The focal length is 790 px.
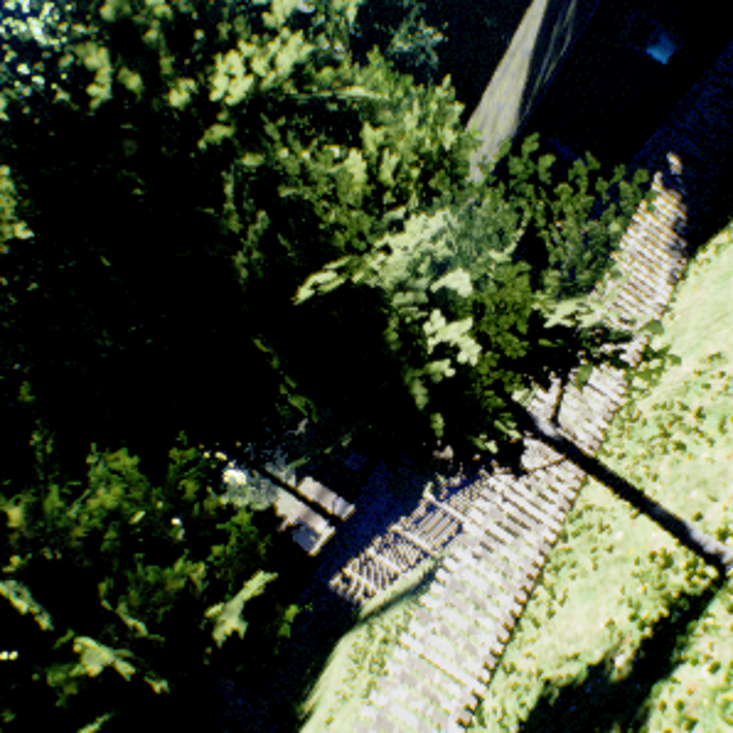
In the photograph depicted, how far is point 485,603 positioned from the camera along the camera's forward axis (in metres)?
10.3

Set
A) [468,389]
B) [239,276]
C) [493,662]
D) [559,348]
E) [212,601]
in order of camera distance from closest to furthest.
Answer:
[239,276]
[468,389]
[559,348]
[493,662]
[212,601]

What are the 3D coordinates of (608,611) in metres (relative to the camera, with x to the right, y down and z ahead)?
(2.56, 2.57, 7.99)

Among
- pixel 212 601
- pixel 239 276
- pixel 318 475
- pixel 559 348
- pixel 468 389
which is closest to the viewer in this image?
pixel 239 276

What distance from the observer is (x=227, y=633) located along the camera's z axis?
2232cm

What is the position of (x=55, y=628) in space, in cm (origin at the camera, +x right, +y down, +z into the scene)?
(-818, 703, 2196)

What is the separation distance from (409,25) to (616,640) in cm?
3106

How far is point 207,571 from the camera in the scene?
80.5 ft

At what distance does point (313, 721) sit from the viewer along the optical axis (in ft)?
66.3

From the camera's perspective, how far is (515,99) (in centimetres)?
2503

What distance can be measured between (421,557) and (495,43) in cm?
3275

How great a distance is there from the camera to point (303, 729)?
20.9 m

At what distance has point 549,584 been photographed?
393 inches

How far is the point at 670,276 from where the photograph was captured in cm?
1362

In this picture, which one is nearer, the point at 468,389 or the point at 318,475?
the point at 468,389

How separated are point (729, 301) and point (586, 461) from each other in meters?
5.61

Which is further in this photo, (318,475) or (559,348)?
(318,475)

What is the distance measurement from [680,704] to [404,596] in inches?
555

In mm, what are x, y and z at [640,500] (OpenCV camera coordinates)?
(2276, 1109, 6262)

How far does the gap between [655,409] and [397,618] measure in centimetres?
996

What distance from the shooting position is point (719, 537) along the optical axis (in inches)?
263

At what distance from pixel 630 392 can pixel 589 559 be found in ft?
12.0
